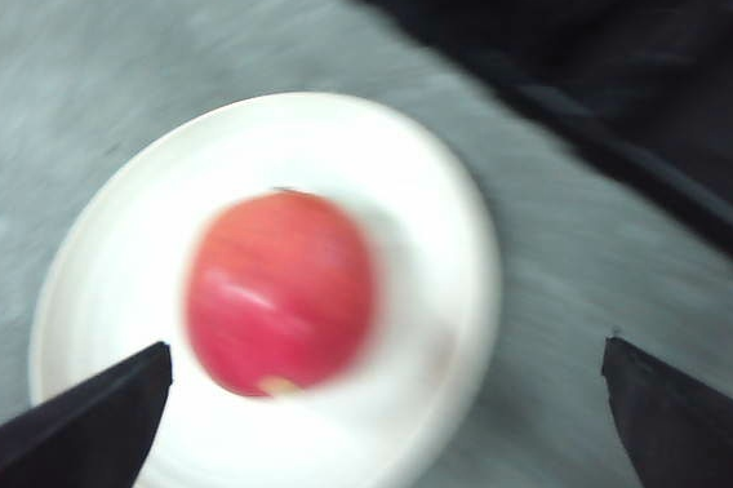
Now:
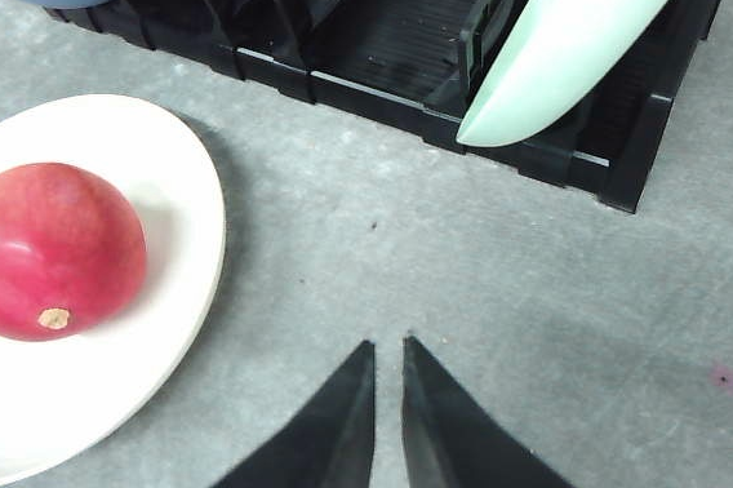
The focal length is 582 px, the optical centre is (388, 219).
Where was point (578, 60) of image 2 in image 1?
out of view
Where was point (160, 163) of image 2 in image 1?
[403, 196]
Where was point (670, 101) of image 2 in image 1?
out of view
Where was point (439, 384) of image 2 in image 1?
on the gripper
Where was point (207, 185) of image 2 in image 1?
[463, 251]
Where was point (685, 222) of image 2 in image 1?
out of view
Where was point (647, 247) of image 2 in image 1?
out of view
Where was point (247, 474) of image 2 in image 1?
on the gripper
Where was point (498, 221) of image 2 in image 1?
out of view
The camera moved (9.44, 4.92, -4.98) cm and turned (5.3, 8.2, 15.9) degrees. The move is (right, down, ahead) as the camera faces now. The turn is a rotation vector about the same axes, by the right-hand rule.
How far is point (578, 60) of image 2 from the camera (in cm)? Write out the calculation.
Same point in image 1: out of view, so can't triangulate
Depth ~ 16.0 cm
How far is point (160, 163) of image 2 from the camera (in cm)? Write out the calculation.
Same point in image 1: (403, 196)
Lens distortion: small
Without the rotation = (403, 196) rotated by (-5.3, -8.2, -15.9) degrees = (321, 258)
Disparity in x = 321 - 160 = 161 px
Pixels from centre = 321 - 388 = -67 px
Depth = (focal length * move right - pixels from centre * move ahead) / disparity = (582 * 9.44 - (-67) * (-4.98)) / 161 = (5494.08 - 333.66) / 161 = 5160.42 / 161 = 32.1 cm
